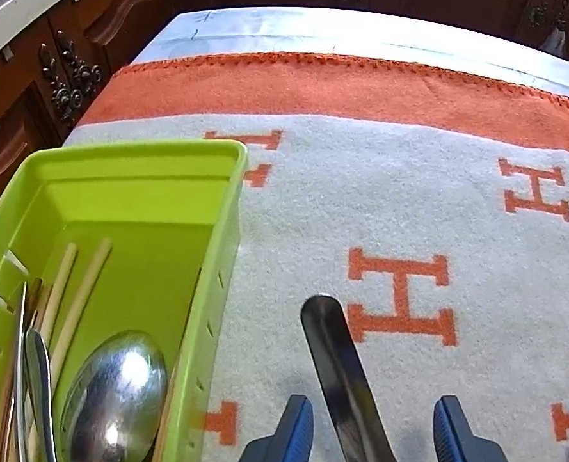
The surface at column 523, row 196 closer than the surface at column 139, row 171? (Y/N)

N.

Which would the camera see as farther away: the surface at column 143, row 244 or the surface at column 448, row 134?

The surface at column 448, row 134.

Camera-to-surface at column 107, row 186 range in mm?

175 mm.

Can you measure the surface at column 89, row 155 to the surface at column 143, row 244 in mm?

50 mm.

